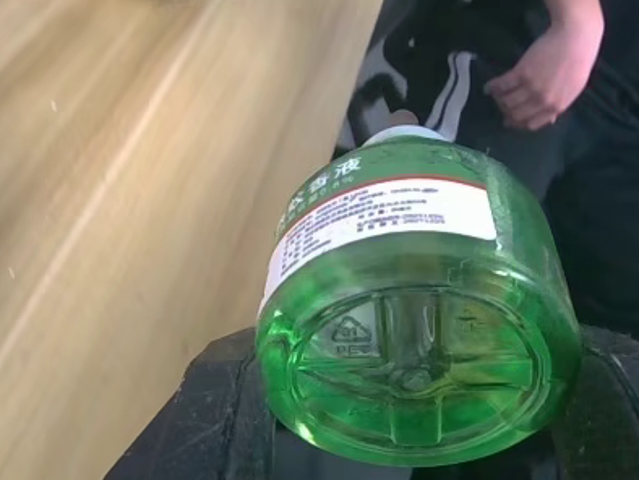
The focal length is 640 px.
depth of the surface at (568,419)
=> 85mm.
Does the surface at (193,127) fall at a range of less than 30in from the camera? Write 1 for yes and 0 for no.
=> 1
